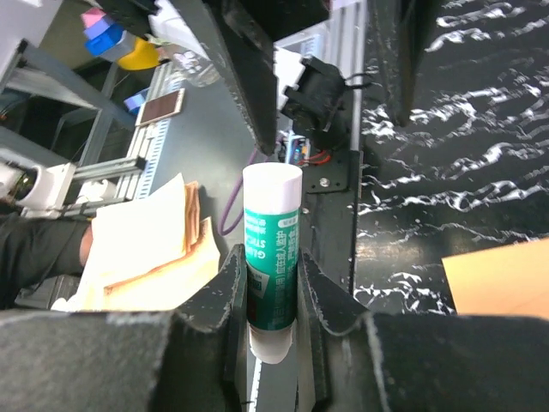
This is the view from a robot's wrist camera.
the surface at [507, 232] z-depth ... 15.5 inches
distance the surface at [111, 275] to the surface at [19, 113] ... 92.1 inches
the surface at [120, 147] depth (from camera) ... 85.8 inches
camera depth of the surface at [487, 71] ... 18.9 inches
